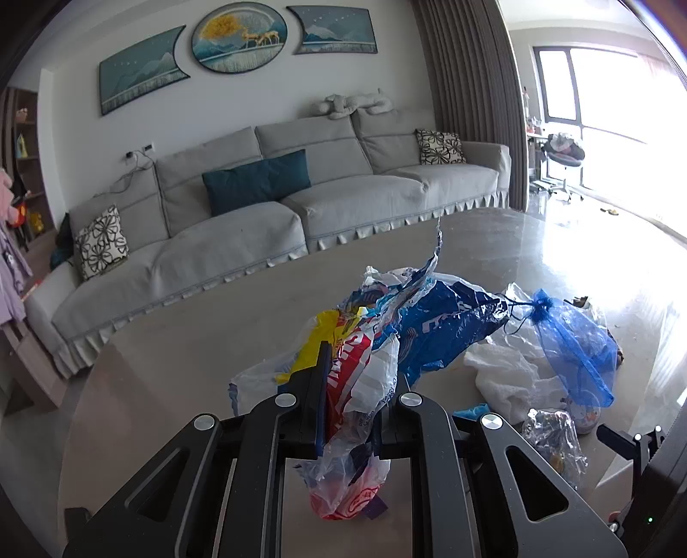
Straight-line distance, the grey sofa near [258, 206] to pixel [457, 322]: 1.4 meters.
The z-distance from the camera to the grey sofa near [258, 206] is 1.3 meters.
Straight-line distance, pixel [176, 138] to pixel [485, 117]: 2.4 meters.
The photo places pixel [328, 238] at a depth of 1.2 meters.
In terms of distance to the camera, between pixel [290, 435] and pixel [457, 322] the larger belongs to pixel [457, 322].
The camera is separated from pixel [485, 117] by 1.6 meters.
